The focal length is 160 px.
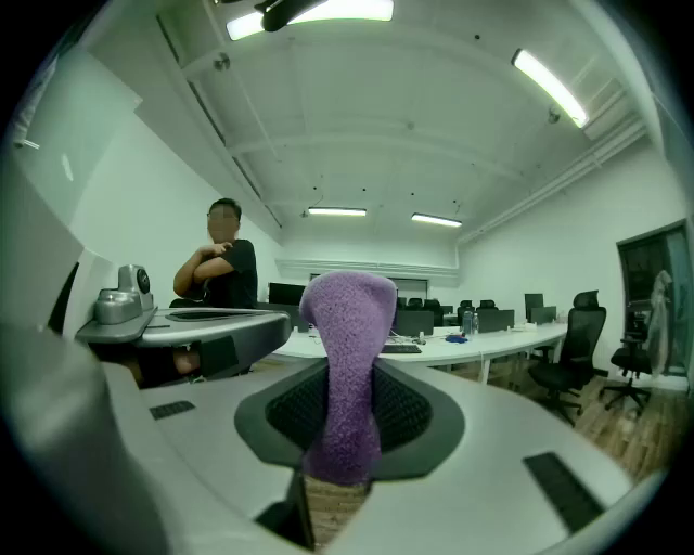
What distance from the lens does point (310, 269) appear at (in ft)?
14.447

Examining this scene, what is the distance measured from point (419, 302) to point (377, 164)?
9.760ft

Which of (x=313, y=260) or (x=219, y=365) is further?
(x=313, y=260)

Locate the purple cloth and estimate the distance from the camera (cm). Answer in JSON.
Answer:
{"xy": [345, 358], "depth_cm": 9.4}

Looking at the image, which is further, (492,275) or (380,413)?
(492,275)

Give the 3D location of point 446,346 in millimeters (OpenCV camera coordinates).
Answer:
(730, 522, 1095)

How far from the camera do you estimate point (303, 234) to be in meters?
4.596

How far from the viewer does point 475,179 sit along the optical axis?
2462 millimetres

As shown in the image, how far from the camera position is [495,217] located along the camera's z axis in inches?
112.93

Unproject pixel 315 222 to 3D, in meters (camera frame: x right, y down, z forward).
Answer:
(-1.034, -1.615, 4.595)

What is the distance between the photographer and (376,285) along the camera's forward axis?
0.116 meters

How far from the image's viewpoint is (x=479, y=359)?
2.868ft

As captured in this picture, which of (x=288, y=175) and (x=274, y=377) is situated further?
(x=288, y=175)

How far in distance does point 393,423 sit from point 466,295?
4.877 metres

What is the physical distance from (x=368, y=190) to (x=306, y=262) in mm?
2433

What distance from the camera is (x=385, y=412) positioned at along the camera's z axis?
7.8 cm

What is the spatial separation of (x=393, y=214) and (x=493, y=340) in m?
3.646

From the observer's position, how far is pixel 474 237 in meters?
3.605
